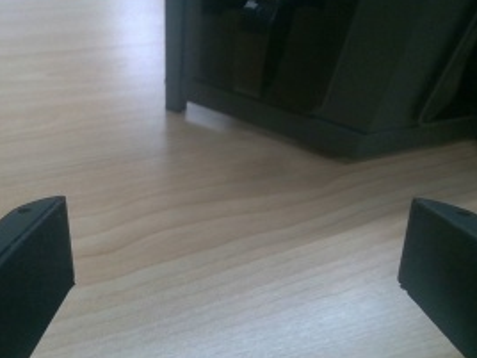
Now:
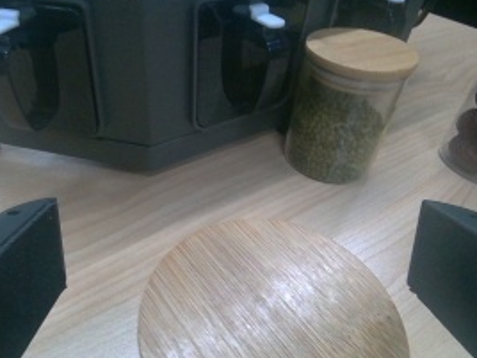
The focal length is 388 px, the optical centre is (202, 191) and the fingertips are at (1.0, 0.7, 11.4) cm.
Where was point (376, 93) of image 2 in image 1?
out of view
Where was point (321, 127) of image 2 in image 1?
out of view
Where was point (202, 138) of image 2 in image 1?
[415, 133]
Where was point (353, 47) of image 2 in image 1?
out of view
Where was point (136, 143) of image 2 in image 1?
[350, 127]
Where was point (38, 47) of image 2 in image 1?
[286, 9]
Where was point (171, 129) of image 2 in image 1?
[393, 118]
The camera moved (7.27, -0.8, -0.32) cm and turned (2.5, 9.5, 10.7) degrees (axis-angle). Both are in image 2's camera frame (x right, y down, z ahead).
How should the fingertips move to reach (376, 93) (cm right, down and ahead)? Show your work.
In image 1: out of view, so can't triangulate
Estimated depth ≈ 19.6 cm
Right of the camera = (x - centre x) × depth / focal length = (376 - 202) × 19.6 / 388 = 8.8 cm
Down from the camera = (y - centre y) × depth / focal length = (93 - 191) × 19.6 / 388 = -5.0 cm
Offset = (right, down, depth) - fingertips = (8.8, -5.0, 19.6) - (1.0, 0.7, 11.4) = (7.8, -5.7, 8.2) cm
Would the fingertips close on that exact spot? no
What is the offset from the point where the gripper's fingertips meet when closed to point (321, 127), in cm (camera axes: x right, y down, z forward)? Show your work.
In image 1: out of view, so can't triangulate
Estimated depth ≈ 21.9 cm
Right of the camera = (x - centre x) × depth / focal length = (321 - 202) × 21.9 / 388 = 6.7 cm
Down from the camera = (y - centre y) × depth / focal length = (127 - 191) × 21.9 / 388 = -3.6 cm
Offset = (right, down, depth) - fingertips = (6.7, -3.6, 21.9) - (1.0, 0.7, 11.4) = (5.7, -4.3, 10.5) cm
Would the fingertips close on that exact spot? no
